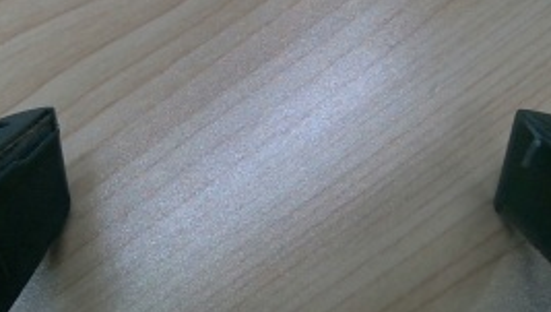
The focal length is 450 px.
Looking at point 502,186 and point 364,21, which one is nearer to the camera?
point 502,186

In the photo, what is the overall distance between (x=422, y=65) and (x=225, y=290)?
7.3cm

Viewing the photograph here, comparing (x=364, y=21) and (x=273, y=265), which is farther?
(x=364, y=21)

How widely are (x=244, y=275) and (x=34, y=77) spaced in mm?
69

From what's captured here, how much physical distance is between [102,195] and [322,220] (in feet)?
0.160

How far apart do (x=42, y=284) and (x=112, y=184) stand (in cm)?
2.4

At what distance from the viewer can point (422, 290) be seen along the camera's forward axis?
0.096 metres

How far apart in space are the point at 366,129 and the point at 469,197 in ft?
0.090

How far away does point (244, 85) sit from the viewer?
0.108 metres

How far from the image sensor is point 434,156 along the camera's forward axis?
0.106m

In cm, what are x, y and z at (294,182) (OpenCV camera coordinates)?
(0.4, 0.6, 10.1)

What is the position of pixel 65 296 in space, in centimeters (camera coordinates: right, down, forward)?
(-4.3, 2.8, 9.0)

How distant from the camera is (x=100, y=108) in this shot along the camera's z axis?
0.340 ft

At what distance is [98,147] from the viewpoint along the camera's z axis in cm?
10.0

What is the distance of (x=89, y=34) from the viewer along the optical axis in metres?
0.110

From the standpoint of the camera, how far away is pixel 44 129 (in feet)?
0.250

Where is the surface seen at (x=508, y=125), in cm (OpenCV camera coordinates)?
(5.6, -0.8, 11.0)

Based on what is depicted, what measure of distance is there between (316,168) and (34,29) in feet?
0.261

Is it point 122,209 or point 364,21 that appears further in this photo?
point 364,21

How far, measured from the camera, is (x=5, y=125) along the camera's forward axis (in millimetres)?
74

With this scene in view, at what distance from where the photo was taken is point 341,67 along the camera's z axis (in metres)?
0.112
